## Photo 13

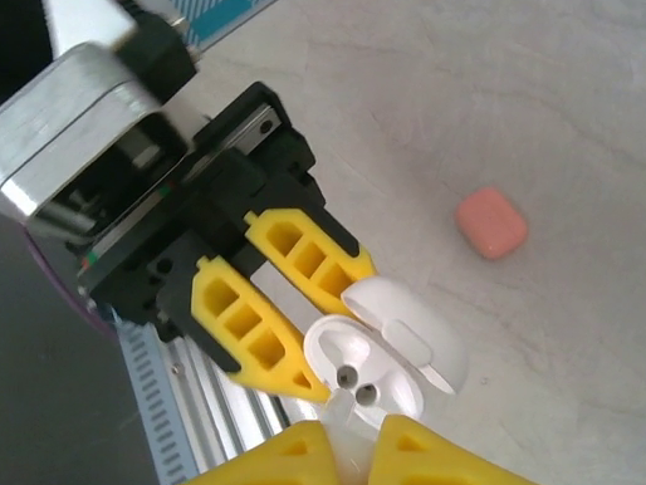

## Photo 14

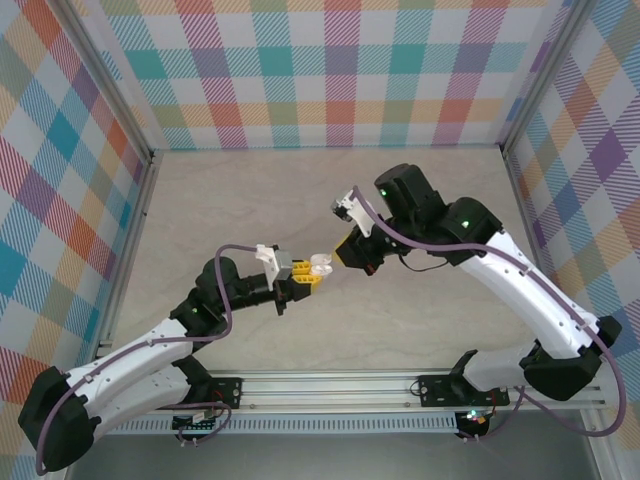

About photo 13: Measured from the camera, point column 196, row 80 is 62 cm away.
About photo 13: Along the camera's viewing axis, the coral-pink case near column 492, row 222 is 41 cm out.
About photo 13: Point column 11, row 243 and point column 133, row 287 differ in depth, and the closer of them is point column 133, row 287.
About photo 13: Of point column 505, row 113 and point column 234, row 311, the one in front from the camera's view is point column 234, row 311.
